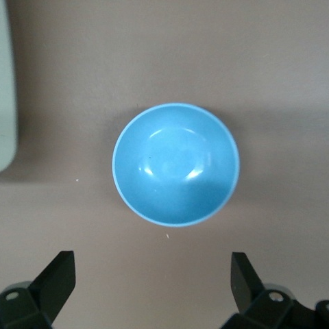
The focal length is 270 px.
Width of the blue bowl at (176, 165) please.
139 mm

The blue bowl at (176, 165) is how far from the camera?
328 mm

